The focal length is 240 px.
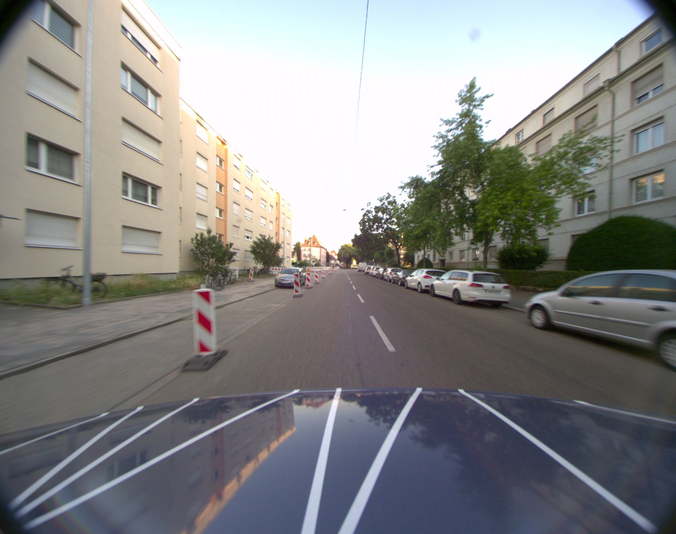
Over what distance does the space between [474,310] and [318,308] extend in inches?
242

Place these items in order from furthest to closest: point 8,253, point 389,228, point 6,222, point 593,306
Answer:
point 389,228, point 8,253, point 6,222, point 593,306

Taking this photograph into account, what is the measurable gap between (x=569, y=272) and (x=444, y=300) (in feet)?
21.4

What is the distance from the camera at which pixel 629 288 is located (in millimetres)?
4162

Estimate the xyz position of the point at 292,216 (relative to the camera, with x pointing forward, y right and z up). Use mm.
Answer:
(52334, -10407, 11751)

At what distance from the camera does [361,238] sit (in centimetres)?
3827

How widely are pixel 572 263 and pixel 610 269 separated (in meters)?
1.65

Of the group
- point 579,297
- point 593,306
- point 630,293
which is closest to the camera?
point 630,293

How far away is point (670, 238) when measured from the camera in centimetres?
980

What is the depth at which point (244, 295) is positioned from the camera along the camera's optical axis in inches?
504

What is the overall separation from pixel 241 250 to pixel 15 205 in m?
21.6

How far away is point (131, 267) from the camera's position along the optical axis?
12637 millimetres

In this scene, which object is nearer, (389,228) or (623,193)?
(623,193)

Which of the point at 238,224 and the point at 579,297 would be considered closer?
the point at 579,297

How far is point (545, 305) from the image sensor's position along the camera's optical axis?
220 inches

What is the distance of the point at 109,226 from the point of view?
11.5 m

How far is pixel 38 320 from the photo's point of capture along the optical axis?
21.4ft

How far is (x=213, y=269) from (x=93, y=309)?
12.8 meters

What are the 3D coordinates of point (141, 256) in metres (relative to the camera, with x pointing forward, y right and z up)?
(13.25, -11.04, 0.73)

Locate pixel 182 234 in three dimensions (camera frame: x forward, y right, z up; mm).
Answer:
(19724, -13054, 2963)

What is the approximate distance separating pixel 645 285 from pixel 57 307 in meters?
14.4

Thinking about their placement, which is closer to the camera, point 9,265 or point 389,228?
point 9,265

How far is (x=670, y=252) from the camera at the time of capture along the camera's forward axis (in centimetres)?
960
